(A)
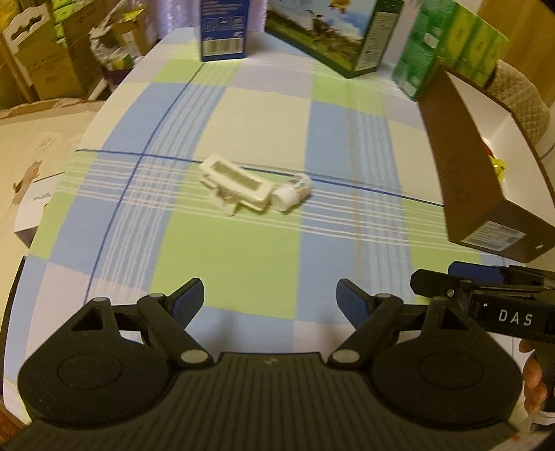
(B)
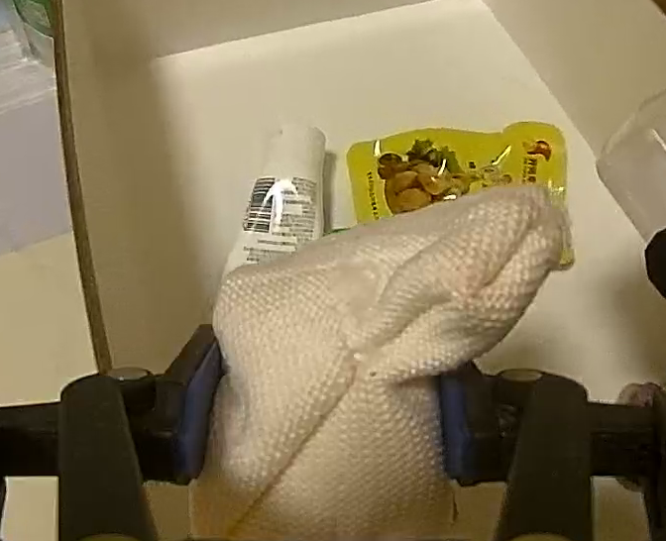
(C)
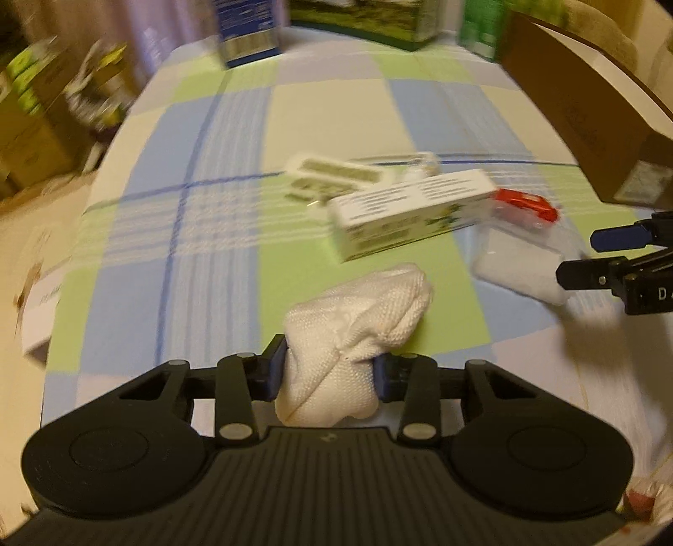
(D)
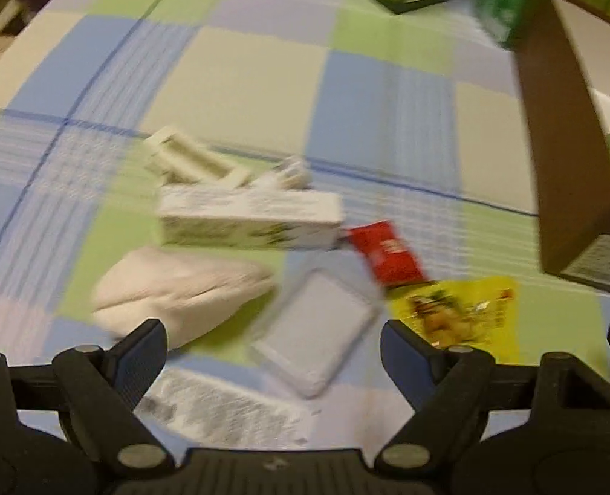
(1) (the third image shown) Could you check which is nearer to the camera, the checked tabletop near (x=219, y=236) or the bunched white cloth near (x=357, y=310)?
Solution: Going with the bunched white cloth.
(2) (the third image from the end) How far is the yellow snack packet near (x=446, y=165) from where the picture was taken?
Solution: Looks like 34.8 cm.
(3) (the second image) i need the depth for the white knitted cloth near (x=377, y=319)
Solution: Its depth is about 11.7 cm.
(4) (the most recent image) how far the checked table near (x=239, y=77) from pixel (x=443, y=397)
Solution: Somewhere around 40.0 cm.
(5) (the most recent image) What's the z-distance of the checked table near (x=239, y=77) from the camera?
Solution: The camera is 41.8 cm from the checked table near (x=239, y=77).
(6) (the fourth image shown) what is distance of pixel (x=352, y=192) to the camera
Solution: It's about 37.0 cm away.
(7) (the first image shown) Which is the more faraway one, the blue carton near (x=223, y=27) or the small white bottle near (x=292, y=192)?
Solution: That's the blue carton.
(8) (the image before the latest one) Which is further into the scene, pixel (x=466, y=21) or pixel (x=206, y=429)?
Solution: pixel (x=466, y=21)
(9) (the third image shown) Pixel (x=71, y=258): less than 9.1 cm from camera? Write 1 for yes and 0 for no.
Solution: 0
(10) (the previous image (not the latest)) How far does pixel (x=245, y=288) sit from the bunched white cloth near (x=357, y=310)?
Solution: Straight line: 11.3 cm.
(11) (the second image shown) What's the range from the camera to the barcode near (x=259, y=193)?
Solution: Looks like 33.3 cm.
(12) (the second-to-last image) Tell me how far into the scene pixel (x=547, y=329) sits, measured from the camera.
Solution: Maybe 18.6 cm.
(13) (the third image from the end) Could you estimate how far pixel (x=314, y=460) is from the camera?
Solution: Depth: 11.7 cm.
